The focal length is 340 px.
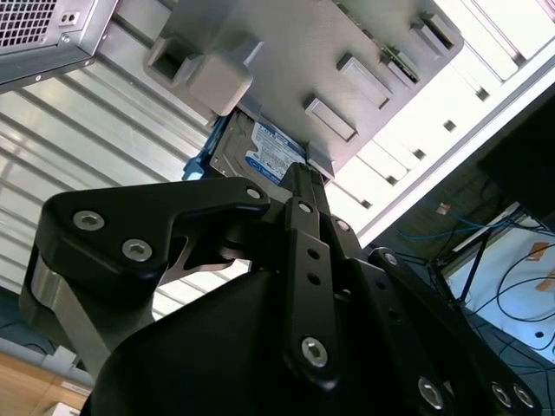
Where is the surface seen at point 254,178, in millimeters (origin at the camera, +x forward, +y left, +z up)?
(226, 15, 18)

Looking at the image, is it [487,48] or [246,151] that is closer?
[246,151]

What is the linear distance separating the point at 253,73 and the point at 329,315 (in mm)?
286

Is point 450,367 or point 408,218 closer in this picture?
point 450,367

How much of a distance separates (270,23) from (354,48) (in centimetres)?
7.7

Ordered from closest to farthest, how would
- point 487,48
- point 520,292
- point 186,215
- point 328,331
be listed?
point 328,331 → point 186,215 → point 487,48 → point 520,292

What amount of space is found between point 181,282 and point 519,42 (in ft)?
1.503

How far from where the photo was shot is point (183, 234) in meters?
0.098

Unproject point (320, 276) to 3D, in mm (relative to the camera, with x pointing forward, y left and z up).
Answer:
(88, -11, -18)

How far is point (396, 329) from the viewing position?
0.078 m

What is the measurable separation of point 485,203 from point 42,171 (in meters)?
1.439

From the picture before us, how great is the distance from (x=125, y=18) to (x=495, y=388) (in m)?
0.360

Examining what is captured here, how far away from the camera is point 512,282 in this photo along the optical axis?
1.353 metres

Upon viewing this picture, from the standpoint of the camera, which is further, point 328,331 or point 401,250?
point 401,250

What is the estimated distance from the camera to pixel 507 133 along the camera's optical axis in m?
1.206

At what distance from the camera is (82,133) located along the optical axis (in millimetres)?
361

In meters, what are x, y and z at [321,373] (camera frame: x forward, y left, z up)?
(0.062, -0.008, -0.030)

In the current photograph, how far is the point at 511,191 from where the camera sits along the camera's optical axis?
1109 millimetres

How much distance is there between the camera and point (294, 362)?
2.42 inches

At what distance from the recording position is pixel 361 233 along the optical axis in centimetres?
41.8

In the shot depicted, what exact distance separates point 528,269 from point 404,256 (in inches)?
18.04

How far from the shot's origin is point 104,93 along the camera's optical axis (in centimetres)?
33.8

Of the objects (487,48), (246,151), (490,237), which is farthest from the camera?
(490,237)
